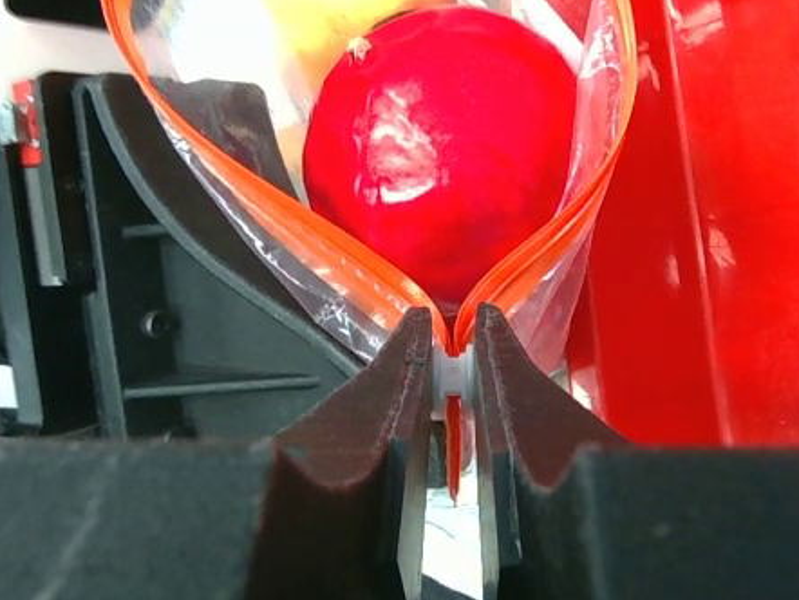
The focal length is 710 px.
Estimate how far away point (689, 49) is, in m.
0.284
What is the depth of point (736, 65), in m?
0.272
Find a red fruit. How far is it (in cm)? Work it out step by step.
Position in the image: (438, 140)
Edges: (364, 242), (529, 32)
Apparent size = √((529 − 364)² + (242 − 32)²) = 267 px
Real size ≈ 6.2 cm
Distance from the camera = focal length × real size ÷ apparent size = 710 × 6.2 ÷ 267 = 16.5 cm
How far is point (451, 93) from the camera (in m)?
0.159
